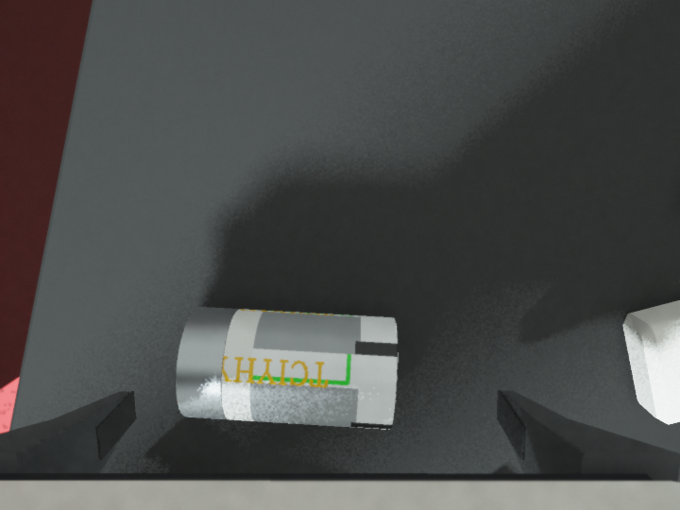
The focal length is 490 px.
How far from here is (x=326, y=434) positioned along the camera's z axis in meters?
0.17

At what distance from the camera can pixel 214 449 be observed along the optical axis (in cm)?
17.5

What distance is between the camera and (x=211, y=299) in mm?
163

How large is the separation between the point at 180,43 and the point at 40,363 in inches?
4.66

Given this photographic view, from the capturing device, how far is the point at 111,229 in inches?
6.27

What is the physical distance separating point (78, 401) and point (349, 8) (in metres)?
0.16

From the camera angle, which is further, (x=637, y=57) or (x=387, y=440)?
(x=387, y=440)

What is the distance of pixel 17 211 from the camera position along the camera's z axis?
1.751 feet

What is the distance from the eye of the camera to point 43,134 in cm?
53.6

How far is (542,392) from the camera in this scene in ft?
0.55

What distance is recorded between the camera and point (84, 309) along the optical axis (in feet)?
0.54

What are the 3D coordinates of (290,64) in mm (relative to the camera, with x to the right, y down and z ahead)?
(-15, -57, 147)

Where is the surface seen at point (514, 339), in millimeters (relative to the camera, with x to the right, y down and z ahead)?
(58, 28, 162)

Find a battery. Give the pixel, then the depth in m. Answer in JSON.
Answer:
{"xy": [288, 367], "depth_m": 0.133}

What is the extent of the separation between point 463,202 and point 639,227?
0.06 meters

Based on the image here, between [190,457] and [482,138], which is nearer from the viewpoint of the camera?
[482,138]

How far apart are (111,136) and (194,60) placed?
3.5cm
